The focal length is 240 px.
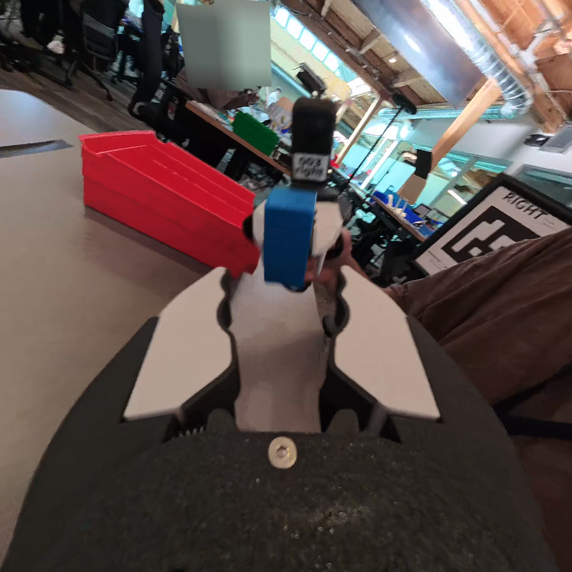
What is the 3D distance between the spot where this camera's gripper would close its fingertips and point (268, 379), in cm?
23.0

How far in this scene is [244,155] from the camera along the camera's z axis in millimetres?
1641

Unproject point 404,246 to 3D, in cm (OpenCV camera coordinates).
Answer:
(133.4, -44.1, 270.3)

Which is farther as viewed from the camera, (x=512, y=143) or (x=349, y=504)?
(x=512, y=143)

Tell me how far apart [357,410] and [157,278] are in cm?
35.5

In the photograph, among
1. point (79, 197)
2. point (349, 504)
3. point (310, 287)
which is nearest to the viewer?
point (349, 504)

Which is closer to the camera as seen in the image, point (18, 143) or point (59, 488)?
point (59, 488)

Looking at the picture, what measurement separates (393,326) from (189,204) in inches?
13.99

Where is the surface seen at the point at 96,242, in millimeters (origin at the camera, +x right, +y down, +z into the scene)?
(-268, -62, 339)

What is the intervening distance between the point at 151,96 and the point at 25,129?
6.293 feet

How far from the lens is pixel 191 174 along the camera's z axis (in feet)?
1.721

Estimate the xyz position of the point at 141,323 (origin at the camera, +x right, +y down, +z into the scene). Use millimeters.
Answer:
(-172, 45, 287)

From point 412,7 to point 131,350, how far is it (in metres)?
4.737

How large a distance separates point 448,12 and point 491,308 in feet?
13.028

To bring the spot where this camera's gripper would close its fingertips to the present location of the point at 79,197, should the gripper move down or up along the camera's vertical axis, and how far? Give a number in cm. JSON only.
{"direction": "up", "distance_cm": 13.3}

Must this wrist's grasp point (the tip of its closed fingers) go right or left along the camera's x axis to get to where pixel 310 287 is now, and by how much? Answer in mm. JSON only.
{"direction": "right", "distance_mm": 63}

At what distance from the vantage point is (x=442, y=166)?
194.98 inches

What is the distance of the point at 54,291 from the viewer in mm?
259

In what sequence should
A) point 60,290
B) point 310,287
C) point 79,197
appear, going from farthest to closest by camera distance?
point 310,287 → point 79,197 → point 60,290

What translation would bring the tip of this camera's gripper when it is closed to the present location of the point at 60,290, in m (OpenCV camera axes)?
(-0.246, 0.014, 0.120)

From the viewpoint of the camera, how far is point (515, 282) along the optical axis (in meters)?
0.326

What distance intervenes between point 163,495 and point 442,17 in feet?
14.103

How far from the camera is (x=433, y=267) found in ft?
2.286

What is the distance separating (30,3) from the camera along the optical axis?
2.258 meters

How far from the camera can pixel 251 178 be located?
3.381 meters

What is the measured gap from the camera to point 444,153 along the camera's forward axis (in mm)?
3711

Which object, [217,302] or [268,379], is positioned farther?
[268,379]
